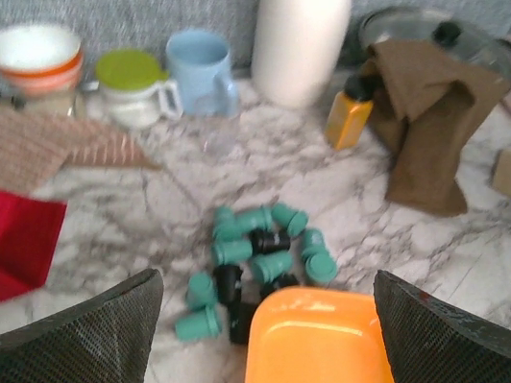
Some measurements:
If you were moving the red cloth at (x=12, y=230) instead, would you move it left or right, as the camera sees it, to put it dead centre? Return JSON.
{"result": "right"}

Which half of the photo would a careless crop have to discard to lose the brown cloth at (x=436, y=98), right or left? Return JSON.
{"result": "right"}

